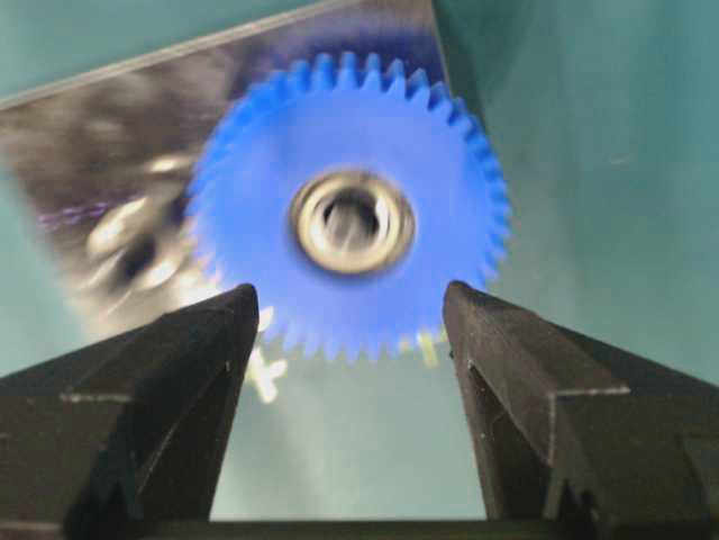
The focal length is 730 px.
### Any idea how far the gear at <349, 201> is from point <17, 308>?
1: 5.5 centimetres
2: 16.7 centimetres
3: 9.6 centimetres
2

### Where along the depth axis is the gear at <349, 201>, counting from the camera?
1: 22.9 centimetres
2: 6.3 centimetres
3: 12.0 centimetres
1

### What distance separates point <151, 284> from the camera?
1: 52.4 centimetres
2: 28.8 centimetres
2

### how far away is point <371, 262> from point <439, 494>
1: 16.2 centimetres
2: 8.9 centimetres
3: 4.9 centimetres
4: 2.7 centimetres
1

